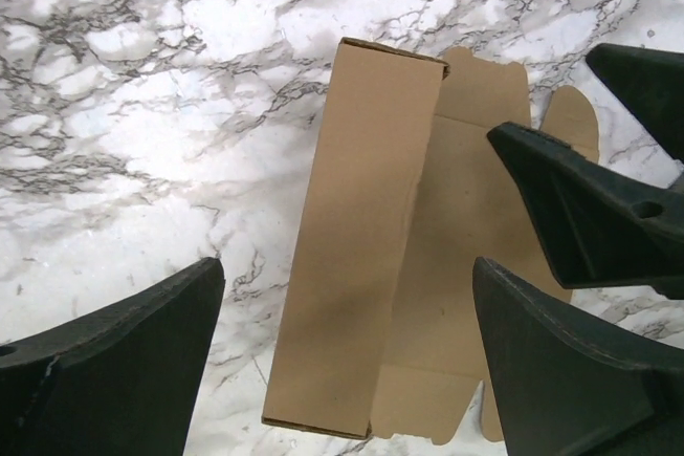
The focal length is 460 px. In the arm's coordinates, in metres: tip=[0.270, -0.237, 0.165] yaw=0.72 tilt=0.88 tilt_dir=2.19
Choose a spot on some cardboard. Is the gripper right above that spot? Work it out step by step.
Cardboard: at (391, 277)
Where the gripper would land: (335, 251)
Offset right in the picture ~ 0.026 m
Offset up in the picture ~ -0.012 m
Picture right, in the arm's axes = (cos(yaw), sin(yaw)) = (cos(0.72), sin(0.72)) = (0.752, 0.659)
Picture up, in the arm's axes = (-sin(yaw), cos(yaw)) = (-0.659, 0.752)
Move = offset right * picture right + offset up * picture up = 0.026 * (0.752, 0.659) + (-0.012) * (-0.659, 0.752) = (0.027, 0.008) m
Target = tip + move = (0.270, -0.237) + (0.027, 0.008) = (0.297, -0.229) m
Length of the move = sqrt(0.027**2 + 0.008**2) = 0.028 m
Lined up (within 0.02 m)? 0.028 >= 0.02, so no
